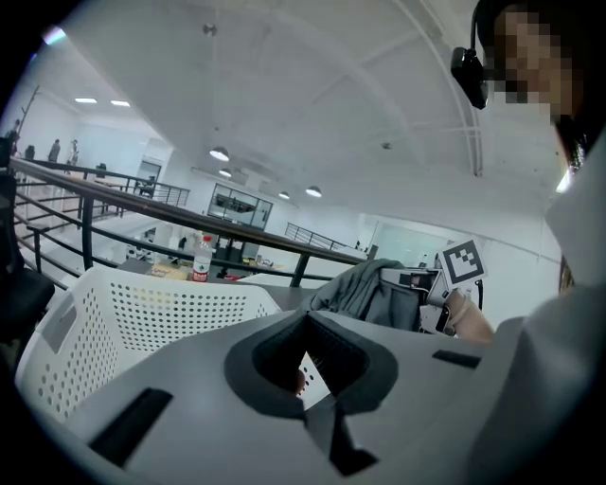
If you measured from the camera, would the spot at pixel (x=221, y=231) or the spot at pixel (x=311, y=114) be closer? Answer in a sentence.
The spot at pixel (x=221, y=231) is nearer.

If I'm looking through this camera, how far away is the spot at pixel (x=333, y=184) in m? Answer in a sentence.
The depth is 5.26m.

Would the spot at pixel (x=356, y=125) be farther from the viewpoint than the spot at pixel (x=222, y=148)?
No

